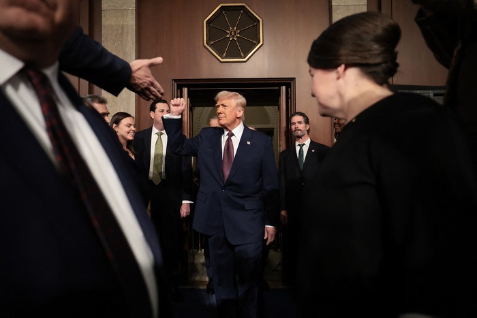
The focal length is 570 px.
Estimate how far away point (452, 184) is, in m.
2.38
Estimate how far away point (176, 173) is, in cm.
501.8
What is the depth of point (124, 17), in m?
5.56
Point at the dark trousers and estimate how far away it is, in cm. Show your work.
Location: (167, 227)
Endpoints: (160, 182), (176, 283)
Apparent span = √((176 − 160)² + (283 − 182)²) = 102 px
Real span ≈ 89.6 cm
Depth = focal length × real span / apparent span = 570 × 89.6 / 102 = 500.7 cm
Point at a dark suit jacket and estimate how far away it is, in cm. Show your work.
Location: (238, 187)
Endpoints: (180, 119), (262, 239)
Apparent span = √((262 − 180)² + (239 − 119)²) = 145 px
Real span ≈ 108.8 cm
Depth = focal length × real span / apparent span = 570 × 108.8 / 145 = 427.7 cm
